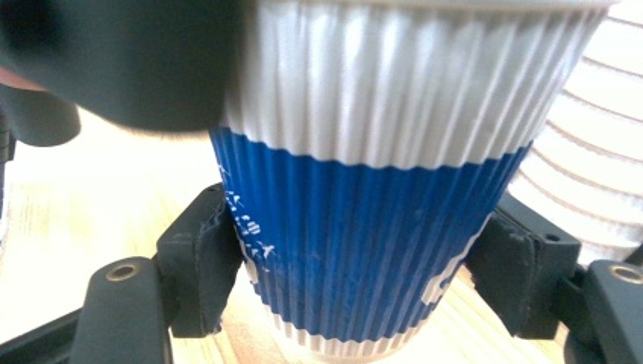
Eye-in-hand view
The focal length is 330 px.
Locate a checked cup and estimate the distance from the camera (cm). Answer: checked cup not visible
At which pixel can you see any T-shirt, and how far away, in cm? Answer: not found
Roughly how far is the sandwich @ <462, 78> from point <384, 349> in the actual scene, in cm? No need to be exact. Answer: no sandwich in this image
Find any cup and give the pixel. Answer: <363, 188>
